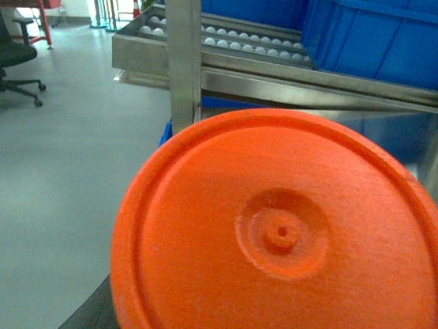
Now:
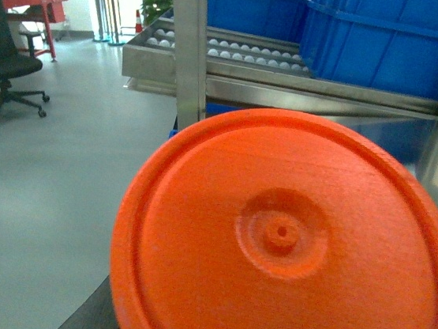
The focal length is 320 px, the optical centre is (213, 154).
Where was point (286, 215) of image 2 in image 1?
moved
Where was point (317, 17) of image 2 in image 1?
[320, 3]
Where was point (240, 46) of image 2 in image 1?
[238, 34]
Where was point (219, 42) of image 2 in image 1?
[216, 30]
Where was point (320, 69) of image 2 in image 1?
[322, 59]
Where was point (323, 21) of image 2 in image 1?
[327, 8]
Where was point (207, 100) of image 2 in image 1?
[203, 94]
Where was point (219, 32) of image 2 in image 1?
[217, 19]
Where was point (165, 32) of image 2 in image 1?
[160, 19]
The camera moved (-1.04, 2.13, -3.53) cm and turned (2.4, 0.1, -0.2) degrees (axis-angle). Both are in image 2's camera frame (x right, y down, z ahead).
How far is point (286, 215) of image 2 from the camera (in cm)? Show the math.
Match in image 1: it moved, so can't triangulate
Estimated depth ≈ 7.8 cm
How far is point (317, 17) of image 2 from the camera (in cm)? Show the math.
Match in image 1: (320, 3)
Lens distortion: small
Corrected for the turn = (320, 3) rotated by (-2.4, -0.1, 0.2) degrees = (318, 20)
Disparity in y = 20 − 17 = 3 px, too small to triangulate
Estimated depth ≈ 90.1 cm
